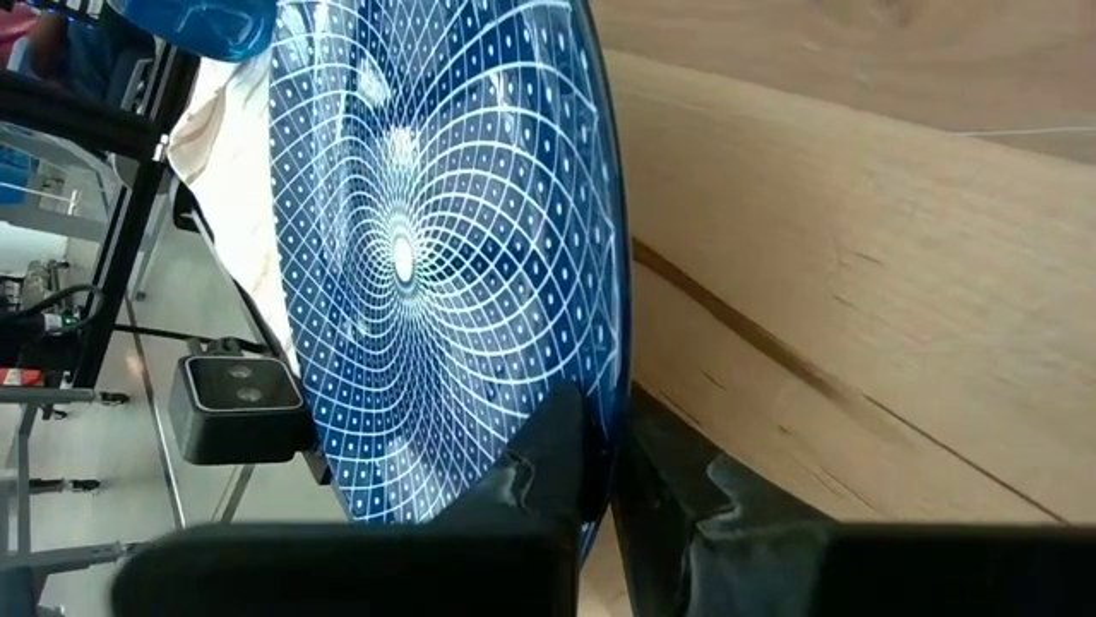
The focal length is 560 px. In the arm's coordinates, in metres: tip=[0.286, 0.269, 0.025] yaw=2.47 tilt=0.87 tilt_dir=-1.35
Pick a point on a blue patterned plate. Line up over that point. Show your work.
Blue patterned plate: pixel (411, 240)
Where the gripper would land: (697, 396)
Error right in the picture: about -0.085 m
Error up in the picture: about 0.050 m
Picture right, in the arm's axes = (cos(yaw), sin(yaw)) = (cos(2.47), sin(2.47)) = (-0.783, 0.622)
Picture up, in the arm's axes = (-sin(yaw), cos(yaw)) = (-0.622, -0.783)
Move = error right * picture right + error up * picture up = -0.085 * (-0.783, 0.622) + 0.050 * (-0.622, -0.783) = (0.035, -0.092) m
New position = tip + move = (0.286, 0.269) + (0.035, -0.092) = (0.321, 0.177) m
Distance to move = sqrt(0.035^2 + (-0.092)^2) = 0.098 m
Lined up already (within 0.02 m)? 0.098 >= 0.02, so no
